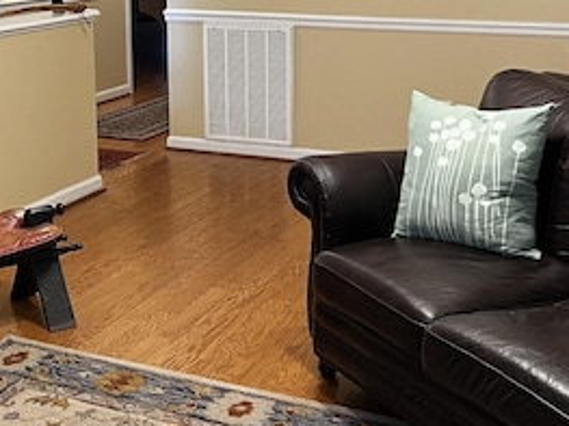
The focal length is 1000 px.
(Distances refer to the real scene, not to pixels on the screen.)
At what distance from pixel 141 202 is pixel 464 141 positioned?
2361 millimetres

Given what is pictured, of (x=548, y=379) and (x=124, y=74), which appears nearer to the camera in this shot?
(x=548, y=379)

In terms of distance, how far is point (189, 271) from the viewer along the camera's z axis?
157 inches

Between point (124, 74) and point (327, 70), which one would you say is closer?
point (327, 70)

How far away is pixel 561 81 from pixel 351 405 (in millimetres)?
1191

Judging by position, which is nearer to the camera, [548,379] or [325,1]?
[548,379]

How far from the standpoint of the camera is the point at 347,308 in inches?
108

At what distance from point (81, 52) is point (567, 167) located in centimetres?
262

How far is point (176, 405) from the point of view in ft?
9.44

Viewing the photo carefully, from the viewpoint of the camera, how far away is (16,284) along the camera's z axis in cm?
358

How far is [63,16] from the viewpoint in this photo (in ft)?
14.8

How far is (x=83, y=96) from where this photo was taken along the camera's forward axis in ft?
15.5

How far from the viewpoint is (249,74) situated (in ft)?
18.5

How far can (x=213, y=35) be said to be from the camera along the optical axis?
566 centimetres

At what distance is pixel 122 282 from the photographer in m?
3.84

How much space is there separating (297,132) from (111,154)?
1.10 metres

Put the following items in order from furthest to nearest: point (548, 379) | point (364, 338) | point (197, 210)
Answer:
point (197, 210) → point (364, 338) → point (548, 379)

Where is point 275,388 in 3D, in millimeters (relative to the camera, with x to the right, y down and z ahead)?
(-28, 517, 3002)

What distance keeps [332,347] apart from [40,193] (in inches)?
84.0

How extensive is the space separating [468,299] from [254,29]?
3.36m

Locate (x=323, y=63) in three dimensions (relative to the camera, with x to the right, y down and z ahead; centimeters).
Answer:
(21, -83, 548)

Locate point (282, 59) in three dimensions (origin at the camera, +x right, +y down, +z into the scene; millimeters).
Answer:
(-14, -865, 5549)

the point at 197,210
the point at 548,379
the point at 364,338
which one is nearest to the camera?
the point at 548,379
